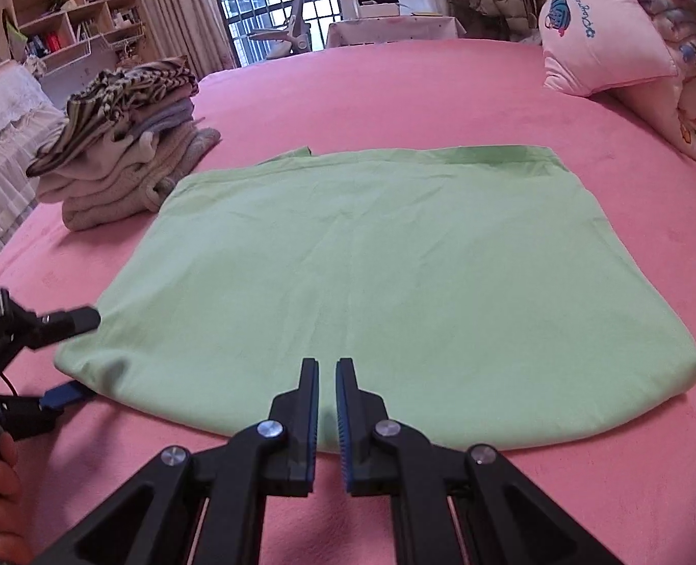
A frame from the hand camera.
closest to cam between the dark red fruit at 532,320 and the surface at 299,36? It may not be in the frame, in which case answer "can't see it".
can't see it
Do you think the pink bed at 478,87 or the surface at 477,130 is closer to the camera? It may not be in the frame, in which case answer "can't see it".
the surface at 477,130
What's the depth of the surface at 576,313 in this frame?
about 161mm
